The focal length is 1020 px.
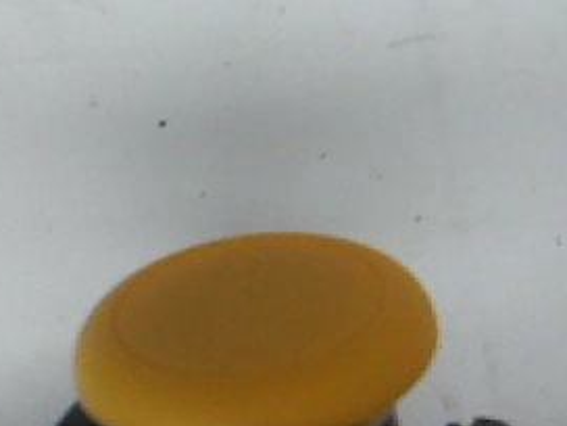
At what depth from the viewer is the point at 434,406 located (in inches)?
8.45

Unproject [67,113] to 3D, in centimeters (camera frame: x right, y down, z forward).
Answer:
(-4.4, -2.0, 21.0)

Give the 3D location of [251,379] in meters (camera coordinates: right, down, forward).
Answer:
(-0.003, 0.016, 0.100)

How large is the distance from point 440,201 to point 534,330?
0.112 ft

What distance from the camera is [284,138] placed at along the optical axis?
21.3 centimetres

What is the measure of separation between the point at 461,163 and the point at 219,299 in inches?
4.50

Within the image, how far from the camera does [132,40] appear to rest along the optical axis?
211 millimetres

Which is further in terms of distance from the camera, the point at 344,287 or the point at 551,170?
the point at 551,170

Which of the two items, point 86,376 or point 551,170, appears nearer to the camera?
point 86,376

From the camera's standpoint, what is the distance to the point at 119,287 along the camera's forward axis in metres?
0.117

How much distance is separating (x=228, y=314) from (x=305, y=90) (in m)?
0.110

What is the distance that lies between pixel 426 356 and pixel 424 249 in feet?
0.359

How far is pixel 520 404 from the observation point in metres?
0.216

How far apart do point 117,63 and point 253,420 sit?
12.8cm

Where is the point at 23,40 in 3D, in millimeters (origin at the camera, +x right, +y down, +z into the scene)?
(-52, -35, 210)

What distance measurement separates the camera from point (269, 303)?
11.2cm

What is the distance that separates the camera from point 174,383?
0.101 metres

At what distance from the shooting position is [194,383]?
0.328 feet

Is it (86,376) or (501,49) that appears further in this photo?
(501,49)

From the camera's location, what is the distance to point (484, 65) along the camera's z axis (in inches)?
8.52

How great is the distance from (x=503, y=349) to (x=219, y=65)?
0.084 m
